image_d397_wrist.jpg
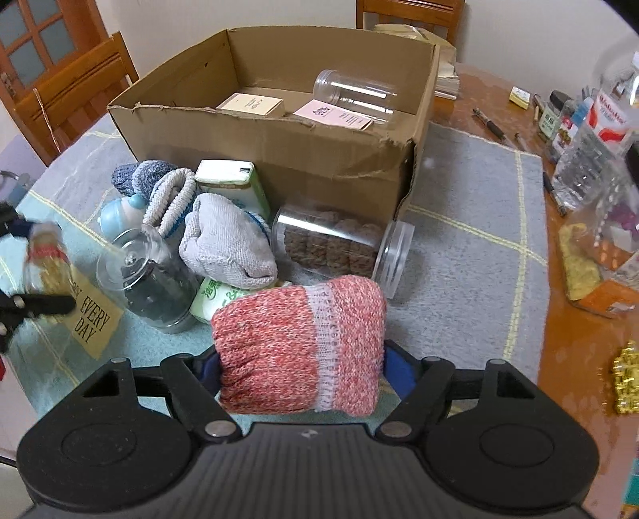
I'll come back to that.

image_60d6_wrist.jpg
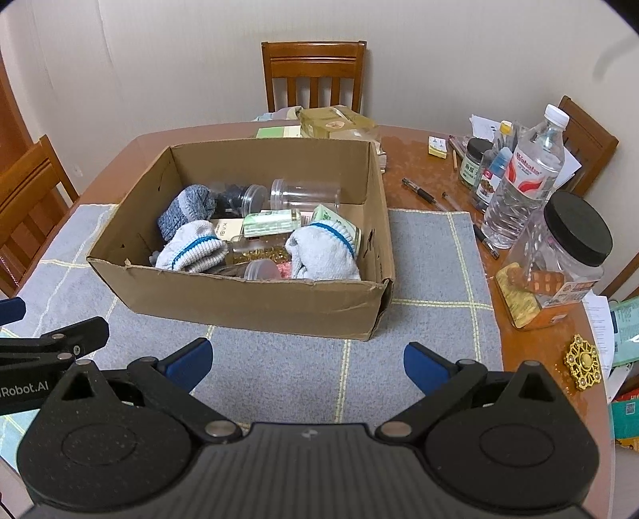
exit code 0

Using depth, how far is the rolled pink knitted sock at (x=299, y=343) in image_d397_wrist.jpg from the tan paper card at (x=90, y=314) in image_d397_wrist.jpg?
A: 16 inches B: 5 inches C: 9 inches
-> C
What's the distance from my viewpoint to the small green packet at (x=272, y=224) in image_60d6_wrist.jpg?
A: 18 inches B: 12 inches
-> B
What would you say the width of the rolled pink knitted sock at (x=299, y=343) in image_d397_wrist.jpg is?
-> 3 inches
